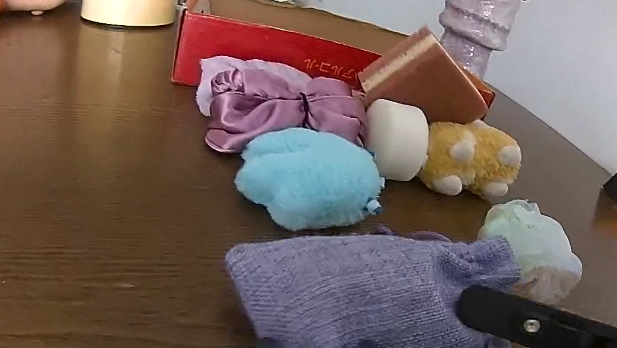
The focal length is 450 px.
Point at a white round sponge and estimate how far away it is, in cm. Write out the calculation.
Location: (399, 139)
Endpoints: (394, 180), (399, 103)
Apparent size = sqrt((399 - 394)**2 + (180 - 103)**2) = 77 px
True size ~ 5.6 cm
Distance from the camera = focal length * true size / apparent size = 450 * 5.6 / 77 = 32.7 cm
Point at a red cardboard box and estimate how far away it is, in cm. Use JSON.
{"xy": [262, 46], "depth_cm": 37.6}
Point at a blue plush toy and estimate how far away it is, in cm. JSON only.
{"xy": [309, 178], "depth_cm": 24.8}
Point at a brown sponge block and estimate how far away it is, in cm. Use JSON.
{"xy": [426, 82], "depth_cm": 31.8}
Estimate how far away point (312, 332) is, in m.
0.151
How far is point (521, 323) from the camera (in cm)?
13.8
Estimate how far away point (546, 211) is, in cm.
40.8
